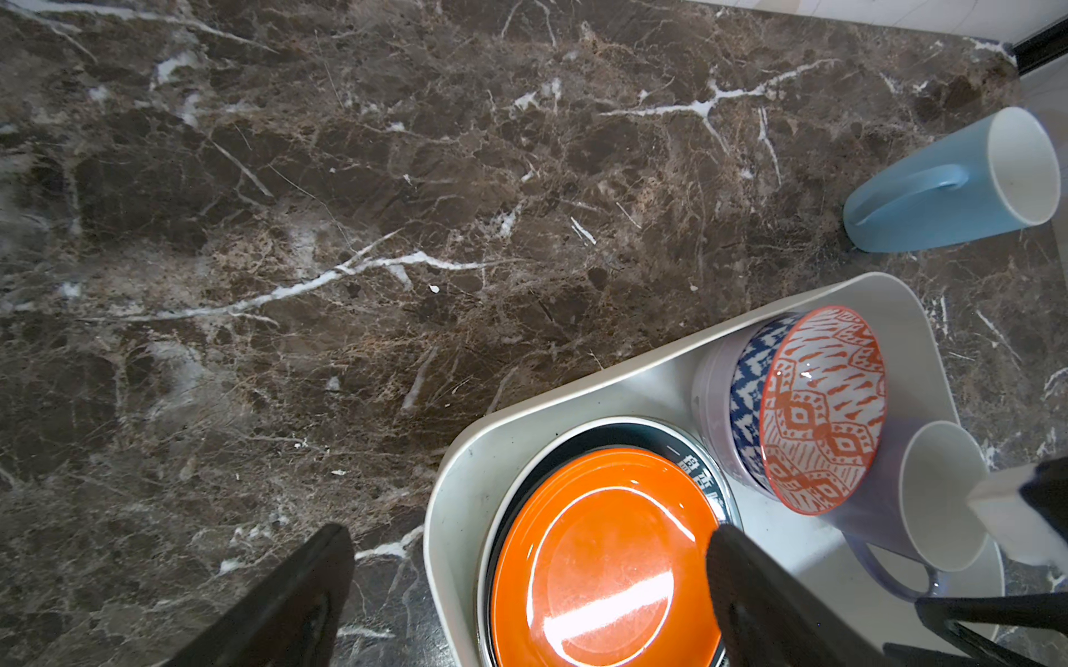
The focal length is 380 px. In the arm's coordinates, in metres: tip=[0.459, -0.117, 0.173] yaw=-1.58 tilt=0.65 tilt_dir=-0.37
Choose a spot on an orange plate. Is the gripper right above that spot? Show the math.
Orange plate: pixel (598, 593)
Where the gripper would land: (462, 450)
Error right in the picture ≈ 0.078 m
Error up in the picture ≈ -0.075 m
Picture right, in the arm's axes = (cos(yaw), sin(yaw)) = (cos(-1.58), sin(-1.58)) = (-0.009, -1.000)
Picture up, in the arm's axes = (-sin(yaw), cos(yaw)) = (1.000, -0.009)
Move = error right · picture right + error up · picture up = 0.078 · (-0.009, -1.000) + (-0.075) · (1.000, -0.009) = (-0.076, -0.077) m
Target = tip + move = (0.459, -0.117) + (-0.076, -0.077) = (0.383, -0.194) m
Length of the move = √((-0.076)² + (-0.077)²) = 0.108 m
Lined up (within 0.02 m)? 0.108 ≥ 0.02, so no
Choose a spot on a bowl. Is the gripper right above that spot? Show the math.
Bowl: pixel (609, 443)
Where the gripper would land: (462, 450)
Error right in the picture ≈ 0.089 m
Error up in the picture ≈ 0.005 m
Picture right, in the arm's axes = (cos(yaw), sin(yaw)) = (cos(-1.58), sin(-1.58)) = (-0.009, -1.000)
Picture up, in the arm's axes = (-sin(yaw), cos(yaw)) = (1.000, -0.009)
Move = error right · picture right + error up · picture up = 0.089 · (-0.009, -1.000) + 0.005 · (1.000, -0.009) = (0.004, -0.089) m
Target = tip + move = (0.459, -0.117) + (0.004, -0.089) = (0.463, -0.206) m
Length of the move = √(0.004² + (-0.089)²) = 0.089 m
Lined up (within 0.02 m)? 0.089 ≥ 0.02, so no
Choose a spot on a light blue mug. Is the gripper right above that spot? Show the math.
Light blue mug: pixel (932, 202)
Where the gripper would land: (462, 450)
Error right in the picture ≈ 0.346 m
Error up in the picture ≈ 0.168 m
Picture right, in the arm's axes = (cos(yaw), sin(yaw)) = (cos(-1.58), sin(-1.58)) = (-0.009, -1.000)
Picture up, in the arm's axes = (-sin(yaw), cos(yaw)) = (1.000, -0.009)
Move = error right · picture right + error up · picture up = 0.346 · (-0.009, -1.000) + 0.168 · (1.000, -0.009) = (0.165, -0.348) m
Target = tip + move = (0.459, -0.117) + (0.165, -0.348) = (0.624, -0.465) m
Length of the move = √(0.165² + (-0.348)²) = 0.385 m
Lined up (within 0.02 m)? 0.385 ≥ 0.02, so no
